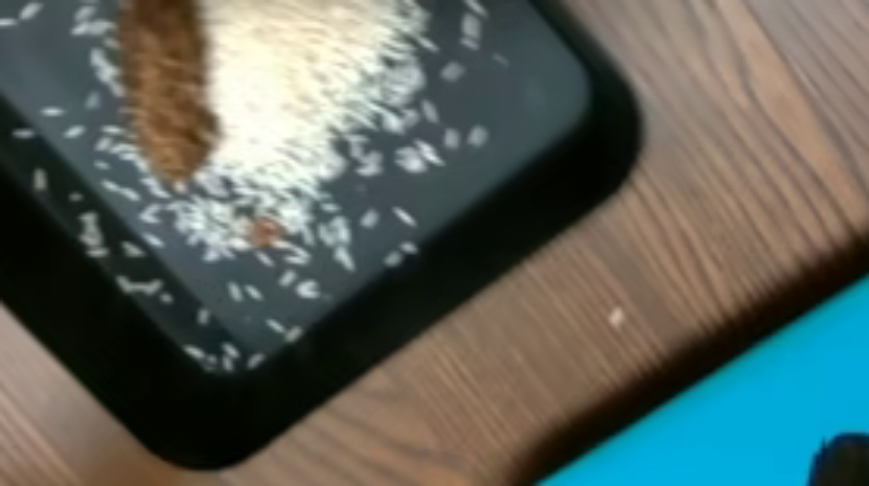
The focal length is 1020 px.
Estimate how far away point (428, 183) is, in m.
0.32
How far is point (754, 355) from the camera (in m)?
0.32
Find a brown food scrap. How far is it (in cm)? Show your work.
Position in the image: (164, 45)
Opposite edges: (123, 76), (204, 64)
Span in the image = √((204 - 123)² + (76 - 64)²) = 82 px
Physical span ≈ 2.4 cm
Depth = focal length × physical span / span in the image = 1020 × 2.4 / 82 = 29.9 cm
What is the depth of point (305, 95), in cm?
31.4
